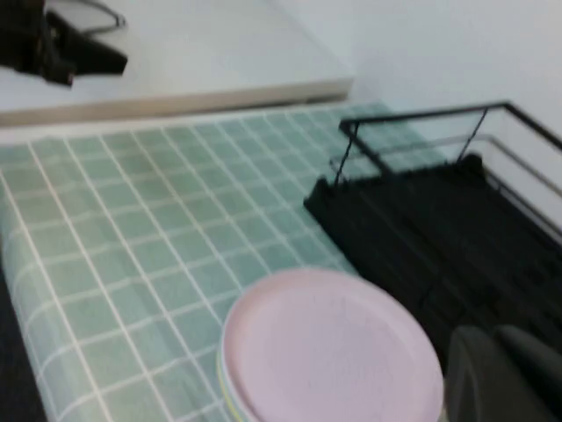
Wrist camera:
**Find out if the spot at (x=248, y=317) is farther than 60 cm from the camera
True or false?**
False

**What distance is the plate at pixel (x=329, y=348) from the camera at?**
48.0 cm

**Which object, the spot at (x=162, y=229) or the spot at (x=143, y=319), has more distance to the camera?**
The spot at (x=162, y=229)

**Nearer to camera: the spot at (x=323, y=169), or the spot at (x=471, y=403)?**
The spot at (x=471, y=403)

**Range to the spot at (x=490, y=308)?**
57.0 cm

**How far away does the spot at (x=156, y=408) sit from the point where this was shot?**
41.1 cm

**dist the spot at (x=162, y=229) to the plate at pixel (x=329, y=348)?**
20.9 cm

